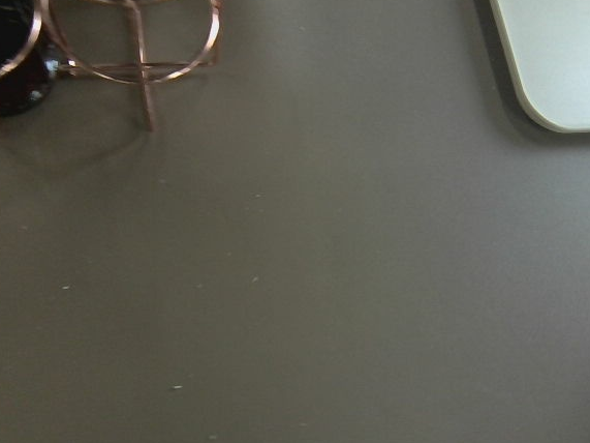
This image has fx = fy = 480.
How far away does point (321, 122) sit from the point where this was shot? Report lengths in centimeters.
Depth: 32.0 centimeters.
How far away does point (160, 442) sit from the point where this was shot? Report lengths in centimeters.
Depth: 24.9 centimeters.
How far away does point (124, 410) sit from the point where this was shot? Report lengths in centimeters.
Depth: 24.8 centimeters.
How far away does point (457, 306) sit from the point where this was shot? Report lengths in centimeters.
Depth: 30.8 centimeters.
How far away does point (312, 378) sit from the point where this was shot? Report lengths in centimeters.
Depth: 27.6 centimeters.
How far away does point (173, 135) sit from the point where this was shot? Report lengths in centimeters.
Depth: 29.4 centimeters.
